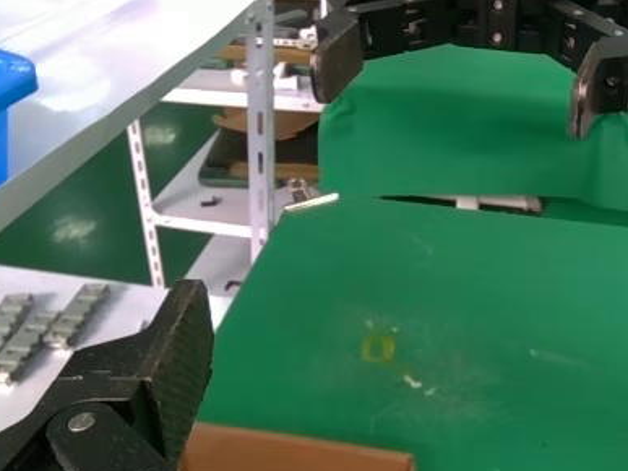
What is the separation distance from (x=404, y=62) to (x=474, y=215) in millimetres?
632

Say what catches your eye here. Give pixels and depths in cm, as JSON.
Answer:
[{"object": "green floor", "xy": [101, 203], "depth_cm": 245.9}]

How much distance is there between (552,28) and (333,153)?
1124mm

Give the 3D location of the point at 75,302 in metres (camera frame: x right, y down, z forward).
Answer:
(-0.300, 0.086, 0.929)

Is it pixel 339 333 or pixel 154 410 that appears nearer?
pixel 154 410

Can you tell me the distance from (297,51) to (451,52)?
0.342 meters

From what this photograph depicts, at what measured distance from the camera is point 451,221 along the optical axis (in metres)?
0.888

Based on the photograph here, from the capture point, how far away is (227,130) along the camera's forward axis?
2.199 metres

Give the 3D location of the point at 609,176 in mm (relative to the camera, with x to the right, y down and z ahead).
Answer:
(587, -118, 1352)

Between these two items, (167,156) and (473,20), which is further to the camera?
(167,156)

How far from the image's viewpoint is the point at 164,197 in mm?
1872

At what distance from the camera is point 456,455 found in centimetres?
57.4

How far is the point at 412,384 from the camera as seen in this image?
64.6cm

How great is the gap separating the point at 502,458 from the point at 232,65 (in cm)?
133.2

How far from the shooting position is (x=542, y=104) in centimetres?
133.0

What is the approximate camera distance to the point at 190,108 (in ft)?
10.172

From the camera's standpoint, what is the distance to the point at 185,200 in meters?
1.858

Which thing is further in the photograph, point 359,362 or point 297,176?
point 297,176
